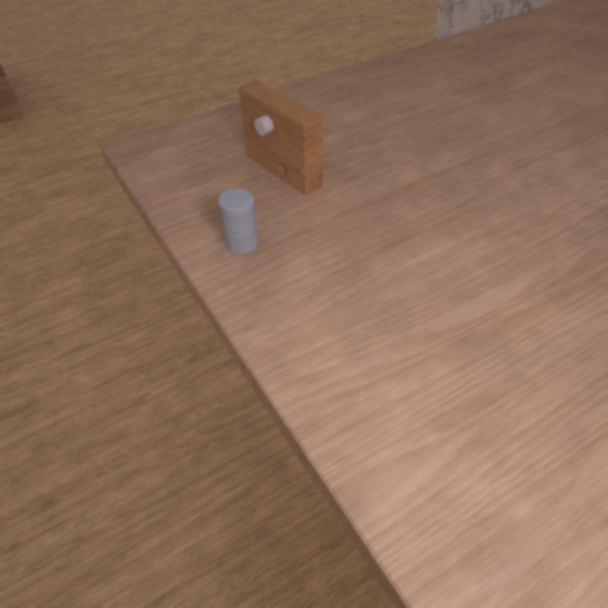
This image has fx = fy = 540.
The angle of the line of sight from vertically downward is 41°.
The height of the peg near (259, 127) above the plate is 1.1 cm.
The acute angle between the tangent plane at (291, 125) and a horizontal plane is 89°.
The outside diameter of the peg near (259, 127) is 1.7 cm.
